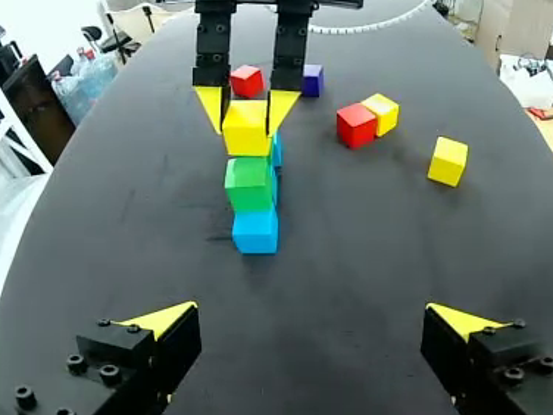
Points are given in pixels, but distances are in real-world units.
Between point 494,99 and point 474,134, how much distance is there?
10.4cm

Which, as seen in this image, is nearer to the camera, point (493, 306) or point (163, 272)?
point (493, 306)

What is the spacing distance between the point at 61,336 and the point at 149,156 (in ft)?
0.748

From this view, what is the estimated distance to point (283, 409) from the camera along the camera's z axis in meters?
0.179

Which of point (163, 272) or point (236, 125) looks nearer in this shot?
point (236, 125)

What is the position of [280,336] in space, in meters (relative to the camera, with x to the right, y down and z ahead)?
(0.001, 0.093, 0.211)

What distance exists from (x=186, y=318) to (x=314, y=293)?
0.139 meters

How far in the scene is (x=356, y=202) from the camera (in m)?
0.268

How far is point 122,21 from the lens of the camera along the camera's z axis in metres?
1.560

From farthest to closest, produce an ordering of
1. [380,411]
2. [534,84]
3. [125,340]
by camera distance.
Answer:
[534,84], [380,411], [125,340]

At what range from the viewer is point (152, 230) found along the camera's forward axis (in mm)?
283

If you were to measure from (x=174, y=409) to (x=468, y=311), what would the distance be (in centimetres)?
23.3

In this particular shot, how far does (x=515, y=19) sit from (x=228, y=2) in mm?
2050

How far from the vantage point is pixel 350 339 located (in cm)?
20.1

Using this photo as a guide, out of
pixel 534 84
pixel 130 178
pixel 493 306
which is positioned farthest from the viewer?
pixel 534 84

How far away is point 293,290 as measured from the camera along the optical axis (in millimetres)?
230

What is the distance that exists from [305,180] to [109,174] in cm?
24.1

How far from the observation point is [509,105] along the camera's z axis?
321 mm

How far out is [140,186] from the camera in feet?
1.054

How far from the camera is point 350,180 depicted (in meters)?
0.284

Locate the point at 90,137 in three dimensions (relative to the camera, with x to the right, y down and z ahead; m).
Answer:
(-0.287, -0.102, 0.404)

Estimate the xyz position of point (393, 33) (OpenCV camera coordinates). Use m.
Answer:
(0.205, -0.317, 0.468)

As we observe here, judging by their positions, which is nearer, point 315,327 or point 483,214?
point 315,327
